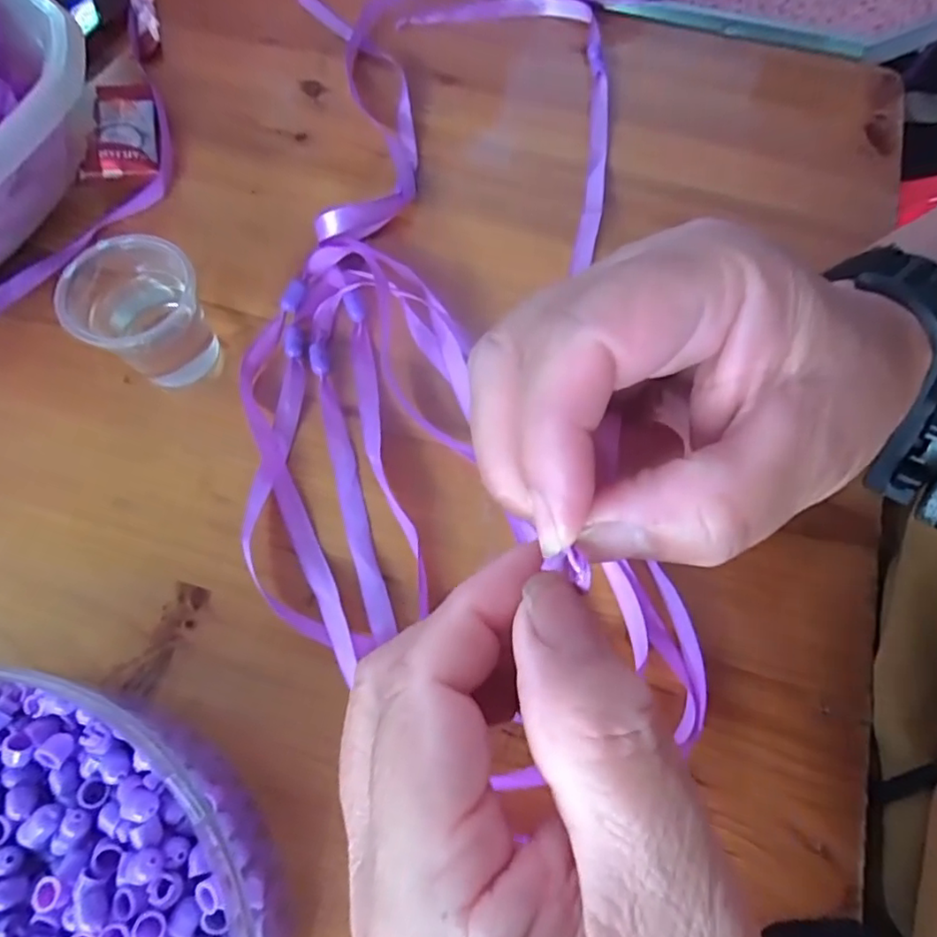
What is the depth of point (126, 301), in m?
0.227
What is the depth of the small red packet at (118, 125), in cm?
31.9
